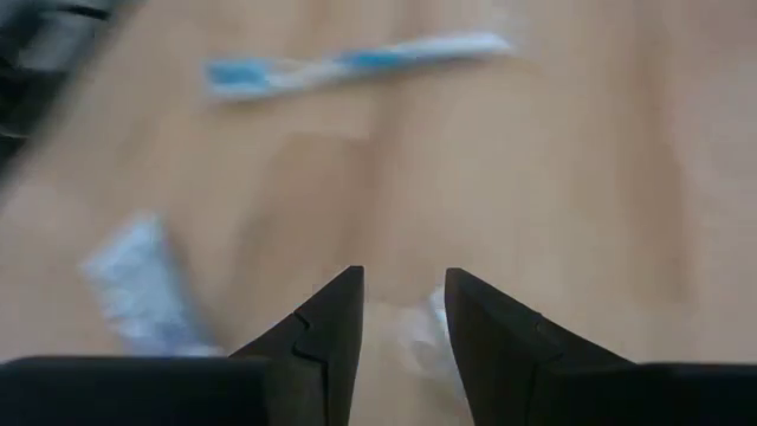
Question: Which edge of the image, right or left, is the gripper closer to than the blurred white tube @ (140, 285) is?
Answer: right

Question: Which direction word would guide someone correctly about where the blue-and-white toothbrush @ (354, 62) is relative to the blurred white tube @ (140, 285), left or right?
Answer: right

